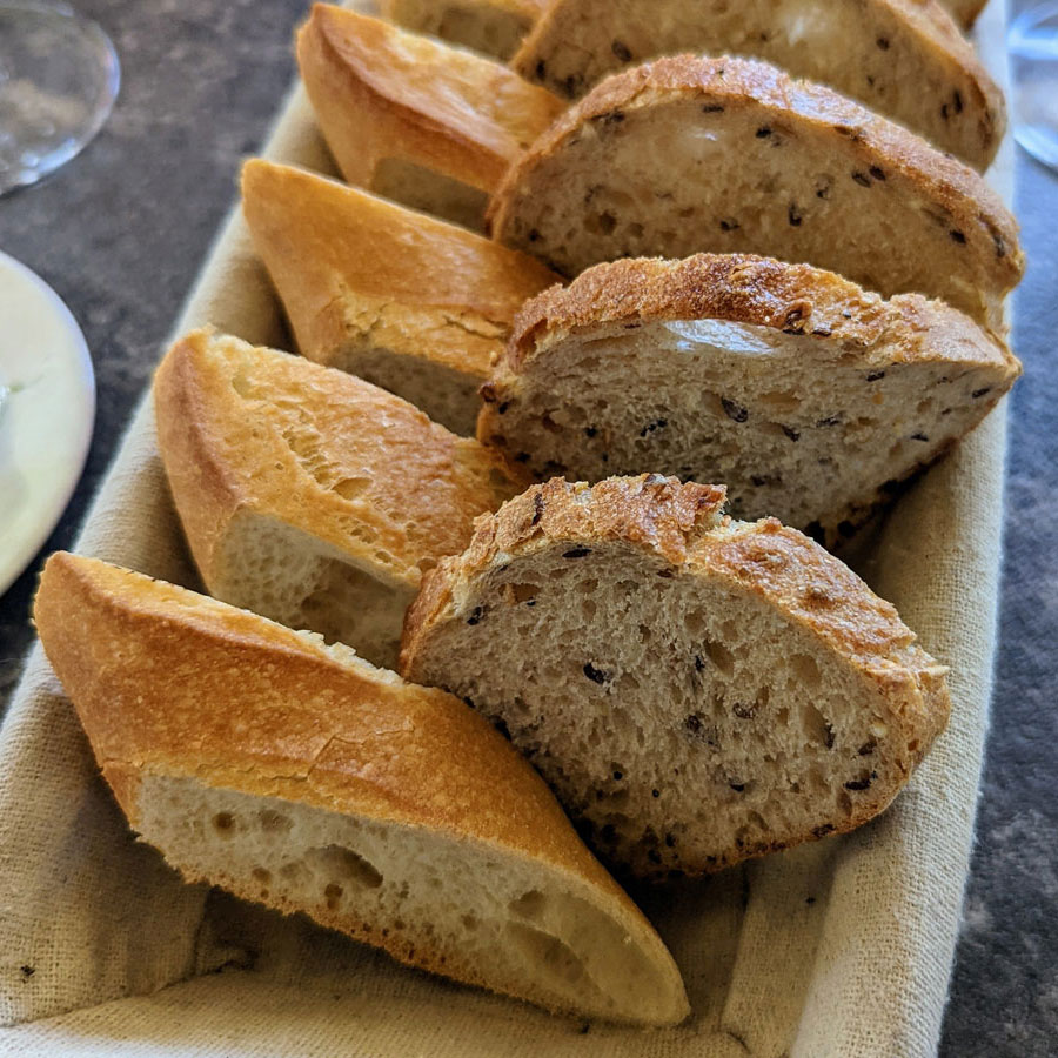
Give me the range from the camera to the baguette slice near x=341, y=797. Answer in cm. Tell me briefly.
I'd say 20.8 cm.
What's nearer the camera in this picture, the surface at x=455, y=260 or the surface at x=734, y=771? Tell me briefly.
That's the surface at x=734, y=771.
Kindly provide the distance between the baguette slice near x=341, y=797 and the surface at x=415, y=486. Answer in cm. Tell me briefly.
Approximately 4.9 cm.
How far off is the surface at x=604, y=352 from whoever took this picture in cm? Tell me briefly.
Approximately 22.5 cm.
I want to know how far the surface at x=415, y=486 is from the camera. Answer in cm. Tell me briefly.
Its depth is about 23.4 cm.
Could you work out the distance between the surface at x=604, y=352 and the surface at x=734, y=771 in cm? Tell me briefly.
~6.0 cm
